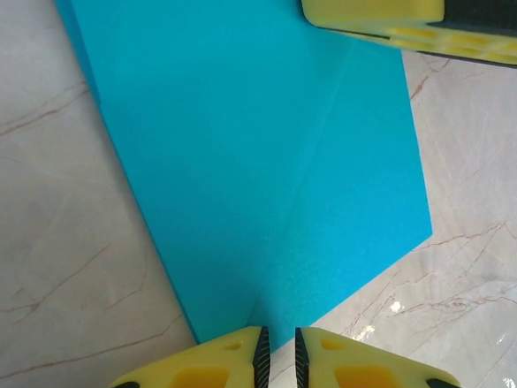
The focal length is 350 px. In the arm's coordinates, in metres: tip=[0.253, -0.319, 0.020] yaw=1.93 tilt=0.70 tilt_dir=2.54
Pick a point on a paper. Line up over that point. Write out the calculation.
Paper: pixel (266, 159)
Going straight down, the gripper lands at: (272, 339)
Error right in the picture ≈ -0.003 m
Error up in the picture ≈ 0.049 m
Picture right, in the arm's axes = (cos(yaw), sin(yaw)) = (cos(1.93), sin(1.93)) = (-0.352, 0.936)
Picture up, in the arm's axes = (-sin(yaw), cos(yaw)) = (-0.936, -0.352)
Move = error right * picture right + error up * picture up = -0.003 * (-0.352, 0.936) + 0.049 * (-0.936, -0.352) = (-0.045, -0.020) m
New position = tip + move = (0.253, -0.319) + (-0.045, -0.020) = (0.208, -0.339) m
Length of the move = sqrt((-0.045)^2 + (-0.020)^2) = 0.049 m
Lined up before moving (within 0.02 m)? 0.049 >= 0.02, so no
